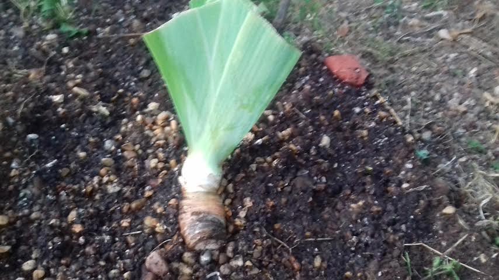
What's the depth to the twig near column 446, row 256, in cm? Leave out the unit. -> 63.9
For my lab report, what is the width of the small stone near column 347, row 69, in cm? Leave out the unit. -> 2.7
Which would measure longer end to end, the small stone near column 347, row 69 or the twig near column 446, row 256? -> twig
Find the distance between the small stone near column 347, row 69 and the camera. Answer in cm. Leave out the unit. -> 73.5
dist the small stone near column 347, row 69 to the twig near column 446, row 256, in cm? Leave out the unit. -> 20.6
